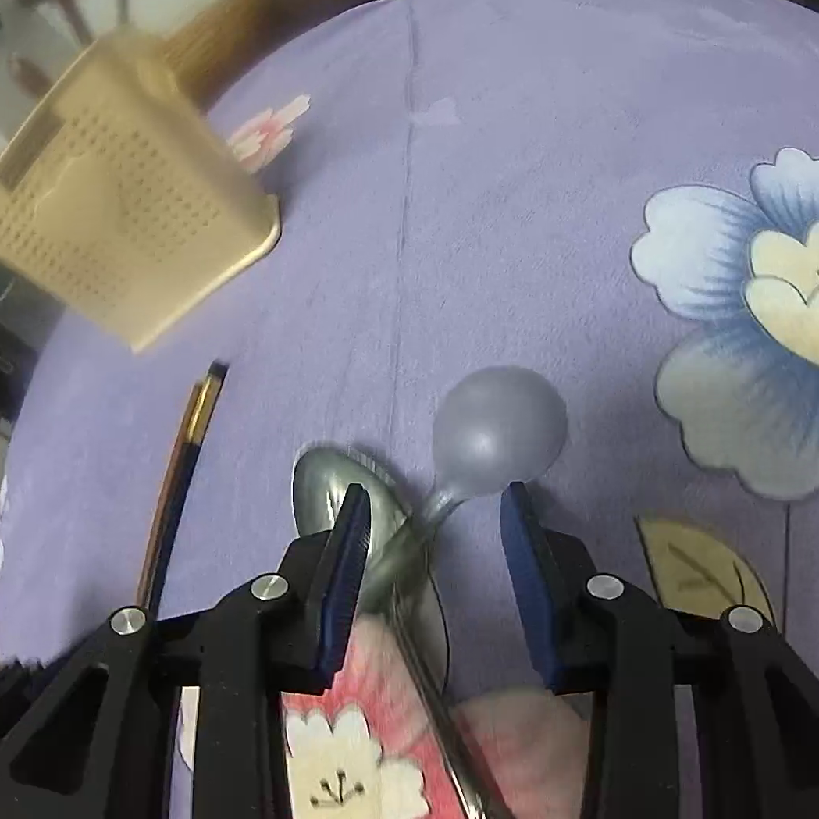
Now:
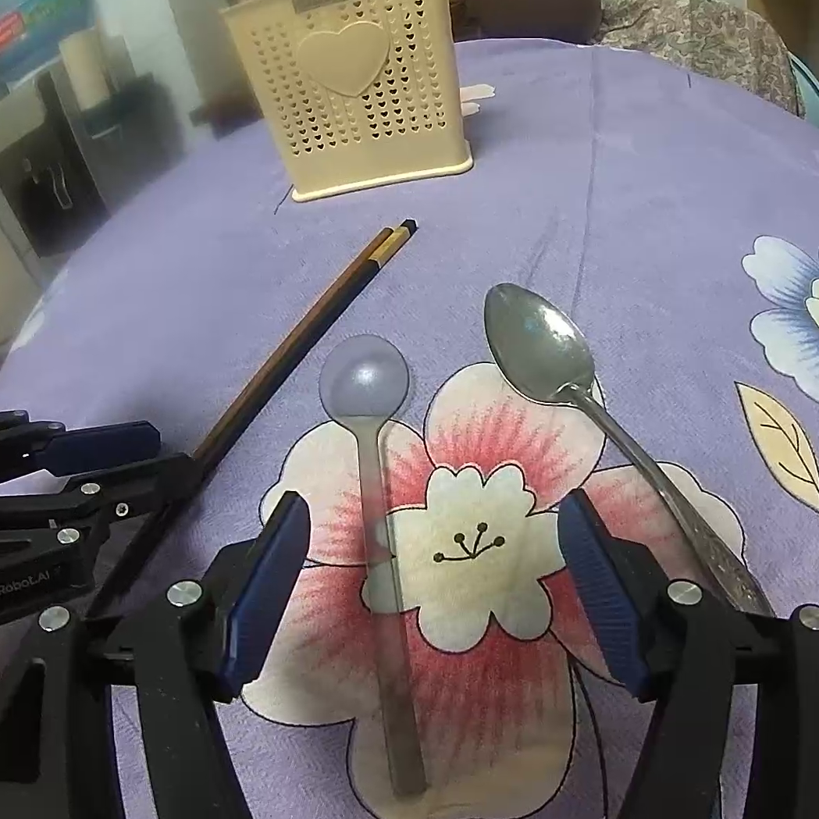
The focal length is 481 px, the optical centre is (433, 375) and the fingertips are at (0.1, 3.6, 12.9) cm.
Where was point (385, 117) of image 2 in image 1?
[156, 239]
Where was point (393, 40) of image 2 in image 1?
[111, 161]
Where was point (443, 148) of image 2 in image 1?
[235, 236]
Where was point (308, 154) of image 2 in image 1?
[117, 309]
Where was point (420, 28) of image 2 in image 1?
[127, 133]
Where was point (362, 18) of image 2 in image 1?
[68, 158]
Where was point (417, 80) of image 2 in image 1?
[162, 185]
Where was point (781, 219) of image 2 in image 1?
[683, 143]
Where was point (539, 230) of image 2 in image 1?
[346, 319]
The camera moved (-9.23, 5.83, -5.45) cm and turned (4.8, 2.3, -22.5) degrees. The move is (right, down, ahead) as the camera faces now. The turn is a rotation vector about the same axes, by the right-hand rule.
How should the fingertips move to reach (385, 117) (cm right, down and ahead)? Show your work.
In image 1: (156, 239)
Lens distortion: too large to triangulate
Depth by eye ≈ 28.1 cm
Right of the camera ≈ -3.2 cm
Down from the camera ≈ -16.8 cm
From the fingertips = (right, down, depth) − fingertips = (-3.2, -16.8, 28.1) − (0.1, 3.6, 12.9) = (-3.3, -20.4, 15.2) cm
Is that point where the fingertips would close? no
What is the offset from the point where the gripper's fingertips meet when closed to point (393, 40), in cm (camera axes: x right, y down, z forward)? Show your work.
In image 1: (111, 161)
Lens distortion: too large to triangulate
Depth by eye ≈ 23.9 cm
Right of the camera ≈ -2.5 cm
Down from the camera ≈ -20.3 cm
From the fingertips = (right, down, depth) − fingertips = (-2.5, -20.3, 23.9) − (0.1, 3.6, 12.9) = (-2.6, -23.9, 11.0) cm
Is that point where the fingertips would close? no
